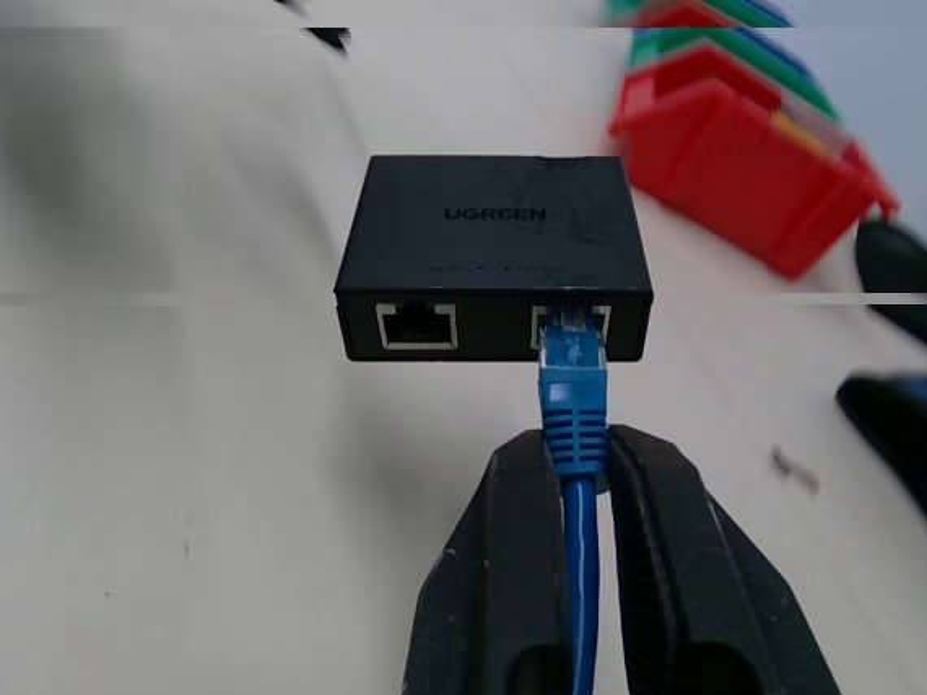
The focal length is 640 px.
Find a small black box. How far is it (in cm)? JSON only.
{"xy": [464, 244], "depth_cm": 12.0}
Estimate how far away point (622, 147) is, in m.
0.369
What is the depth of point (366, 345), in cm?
11.8
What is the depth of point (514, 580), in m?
0.062
